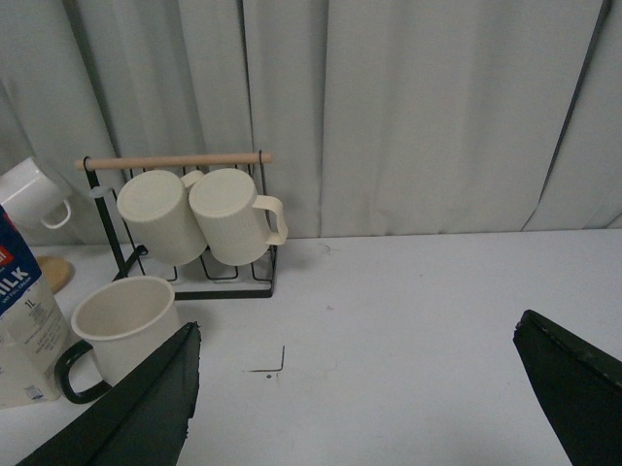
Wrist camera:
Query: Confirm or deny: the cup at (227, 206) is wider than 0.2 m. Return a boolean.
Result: False
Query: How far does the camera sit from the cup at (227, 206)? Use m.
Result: 0.422 m
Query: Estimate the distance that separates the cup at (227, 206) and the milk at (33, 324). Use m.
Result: 0.216 m
